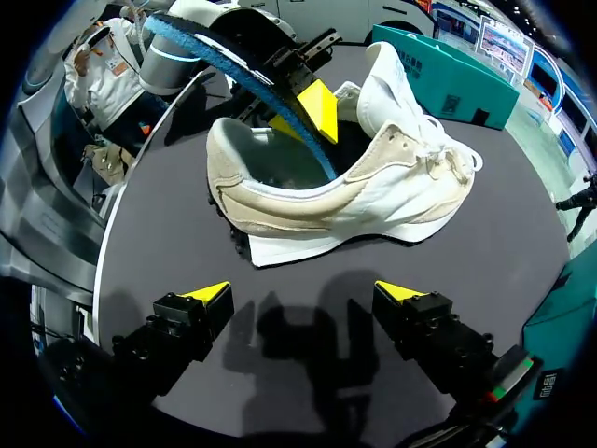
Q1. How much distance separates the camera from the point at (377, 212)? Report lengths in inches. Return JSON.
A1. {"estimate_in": 5.1}

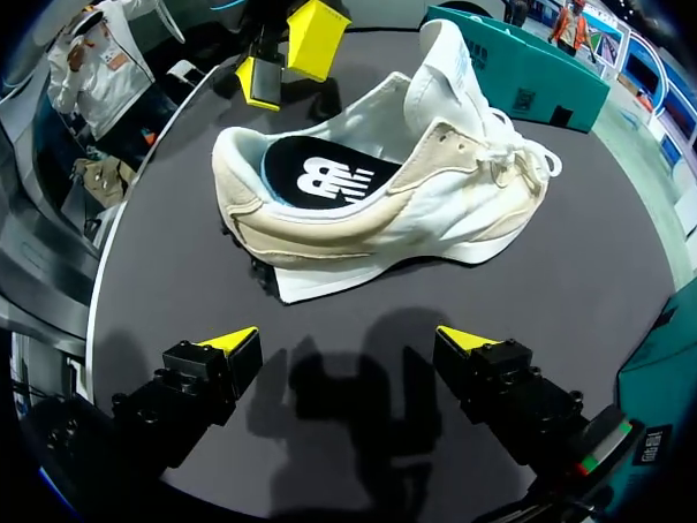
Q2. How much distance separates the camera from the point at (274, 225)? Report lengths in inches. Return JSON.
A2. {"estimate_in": 4.5}

